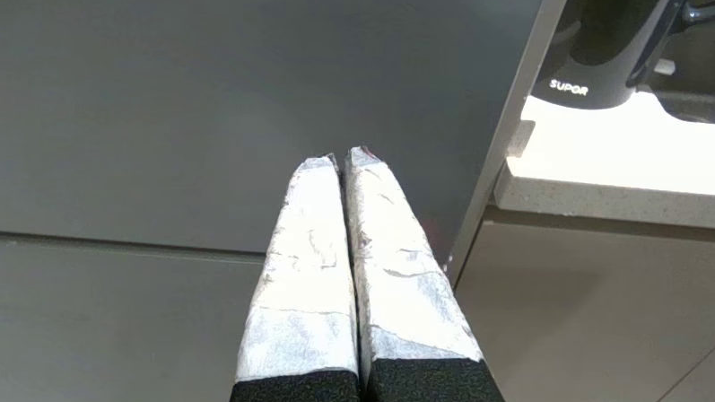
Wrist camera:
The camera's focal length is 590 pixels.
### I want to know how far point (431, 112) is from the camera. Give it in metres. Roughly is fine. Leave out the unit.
0.37

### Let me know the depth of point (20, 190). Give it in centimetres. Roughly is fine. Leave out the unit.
40

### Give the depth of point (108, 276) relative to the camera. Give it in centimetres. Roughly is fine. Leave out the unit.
47

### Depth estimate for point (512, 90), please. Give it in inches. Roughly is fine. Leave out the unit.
15

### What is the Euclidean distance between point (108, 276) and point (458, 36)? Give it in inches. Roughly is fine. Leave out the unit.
13

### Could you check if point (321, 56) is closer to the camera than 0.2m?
no

